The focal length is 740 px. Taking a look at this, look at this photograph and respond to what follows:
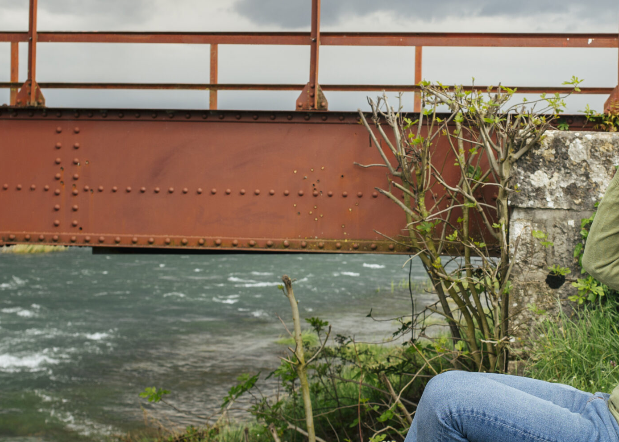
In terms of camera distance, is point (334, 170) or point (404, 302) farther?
point (404, 302)

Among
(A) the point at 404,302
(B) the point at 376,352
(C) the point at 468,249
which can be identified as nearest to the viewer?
(C) the point at 468,249

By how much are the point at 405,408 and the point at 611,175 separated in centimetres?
283

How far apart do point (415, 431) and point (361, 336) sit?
13.1 meters

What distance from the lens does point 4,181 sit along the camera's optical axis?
6523mm

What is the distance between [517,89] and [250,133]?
223 cm

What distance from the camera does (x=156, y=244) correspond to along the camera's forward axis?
634cm

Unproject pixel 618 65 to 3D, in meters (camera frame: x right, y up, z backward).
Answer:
(2.50, 1.25, -5.82)

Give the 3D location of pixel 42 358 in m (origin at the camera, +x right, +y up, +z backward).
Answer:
(-5.18, -2.68, -14.84)

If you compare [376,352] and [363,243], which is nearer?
[363,243]

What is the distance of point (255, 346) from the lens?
607 inches

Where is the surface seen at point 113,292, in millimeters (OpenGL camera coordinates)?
(-5982, -2207, -23196)

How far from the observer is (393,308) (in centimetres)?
1996

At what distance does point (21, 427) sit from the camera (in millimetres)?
10672

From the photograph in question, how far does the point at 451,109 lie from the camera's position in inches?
234

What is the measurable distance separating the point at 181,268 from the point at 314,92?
83.3 ft

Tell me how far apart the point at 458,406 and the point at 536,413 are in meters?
0.25

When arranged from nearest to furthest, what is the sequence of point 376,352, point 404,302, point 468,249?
point 468,249 < point 376,352 < point 404,302

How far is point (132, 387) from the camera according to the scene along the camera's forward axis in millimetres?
12592

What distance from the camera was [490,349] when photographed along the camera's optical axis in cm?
594

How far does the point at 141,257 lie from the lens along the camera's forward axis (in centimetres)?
3476

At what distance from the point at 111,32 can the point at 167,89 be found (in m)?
0.66

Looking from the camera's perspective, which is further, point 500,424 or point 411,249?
point 411,249
